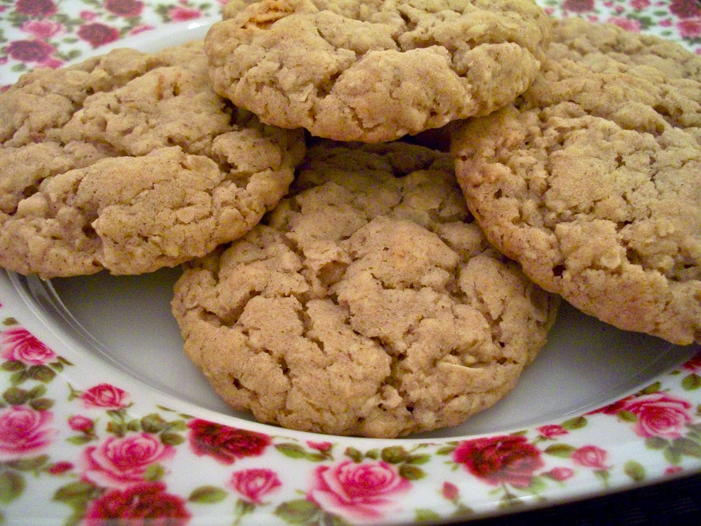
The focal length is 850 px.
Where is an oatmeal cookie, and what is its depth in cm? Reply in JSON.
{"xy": [363, 303], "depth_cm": 16.9}
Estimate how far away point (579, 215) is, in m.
0.168
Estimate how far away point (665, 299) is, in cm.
16.1
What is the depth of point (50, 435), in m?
0.153
